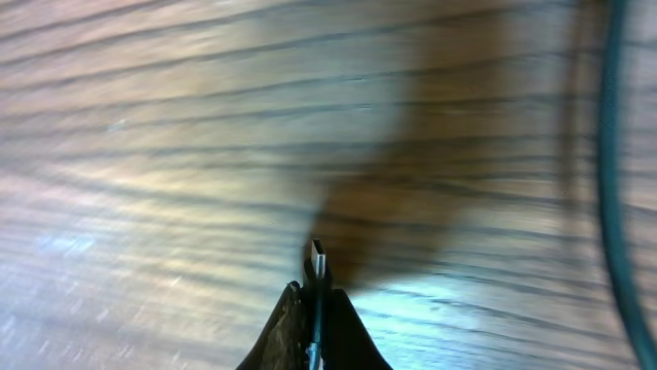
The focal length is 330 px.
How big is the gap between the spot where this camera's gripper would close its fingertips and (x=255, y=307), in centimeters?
3.2

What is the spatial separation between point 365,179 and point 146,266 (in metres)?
0.087

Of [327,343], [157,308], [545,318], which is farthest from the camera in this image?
[157,308]

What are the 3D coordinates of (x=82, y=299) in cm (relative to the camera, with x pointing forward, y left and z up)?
(13.6, 10.0, -4.8)

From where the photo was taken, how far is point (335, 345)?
0.211ft

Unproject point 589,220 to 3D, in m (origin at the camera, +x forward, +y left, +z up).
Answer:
(0.077, -0.061, -0.009)

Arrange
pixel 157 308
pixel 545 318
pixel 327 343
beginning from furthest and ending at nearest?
pixel 157 308
pixel 545 318
pixel 327 343

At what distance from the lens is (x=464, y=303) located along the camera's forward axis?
9.4 cm

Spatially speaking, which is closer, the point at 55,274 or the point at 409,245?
the point at 409,245

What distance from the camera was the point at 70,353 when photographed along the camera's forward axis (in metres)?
0.156

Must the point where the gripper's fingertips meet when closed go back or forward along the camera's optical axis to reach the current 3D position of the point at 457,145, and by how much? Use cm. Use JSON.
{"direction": "back", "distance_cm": 1.8}

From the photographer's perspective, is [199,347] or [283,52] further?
[199,347]

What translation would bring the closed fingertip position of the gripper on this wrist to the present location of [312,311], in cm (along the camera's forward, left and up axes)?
(-1.4, 0.3, 0.4)

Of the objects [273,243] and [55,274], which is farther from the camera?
[55,274]

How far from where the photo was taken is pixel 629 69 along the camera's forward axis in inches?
2.51

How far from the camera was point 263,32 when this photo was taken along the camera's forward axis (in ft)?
0.252

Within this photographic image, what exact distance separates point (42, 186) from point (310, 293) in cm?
10.2

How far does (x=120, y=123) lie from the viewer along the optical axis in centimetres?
9.6

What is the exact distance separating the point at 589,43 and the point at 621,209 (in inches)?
1.48

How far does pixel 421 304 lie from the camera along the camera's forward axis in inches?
3.82

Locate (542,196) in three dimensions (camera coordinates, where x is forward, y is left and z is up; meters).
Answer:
(0.077, -0.050, -0.003)

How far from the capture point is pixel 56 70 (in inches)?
3.71

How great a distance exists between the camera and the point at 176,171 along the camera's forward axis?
0.323 ft

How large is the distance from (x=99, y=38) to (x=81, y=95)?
0.019m

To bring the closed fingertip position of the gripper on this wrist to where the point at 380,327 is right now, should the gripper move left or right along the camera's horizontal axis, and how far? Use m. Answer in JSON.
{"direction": "right", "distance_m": 0.017}

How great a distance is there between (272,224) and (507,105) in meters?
0.067
